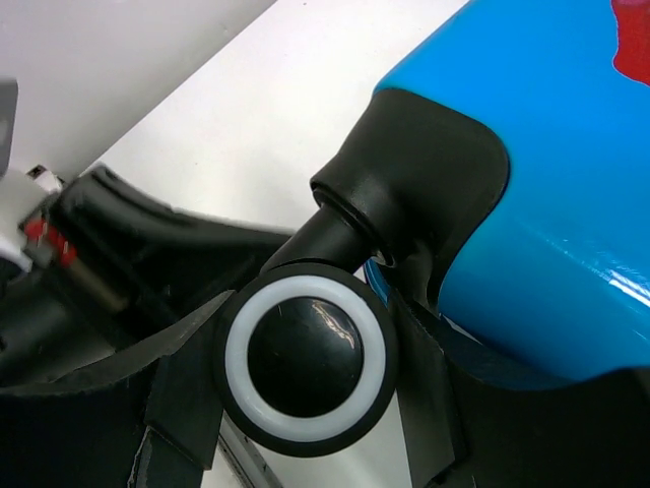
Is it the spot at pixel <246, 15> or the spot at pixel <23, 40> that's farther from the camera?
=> The spot at pixel <246, 15>.
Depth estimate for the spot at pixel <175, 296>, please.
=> Approx. 19 centimetres.
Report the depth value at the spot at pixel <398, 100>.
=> Approx. 14 centimetres.
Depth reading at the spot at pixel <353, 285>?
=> Approx. 11 centimetres.
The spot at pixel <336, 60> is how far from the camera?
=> Approx. 52 centimetres.
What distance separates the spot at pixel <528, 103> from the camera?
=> Approx. 11 centimetres.
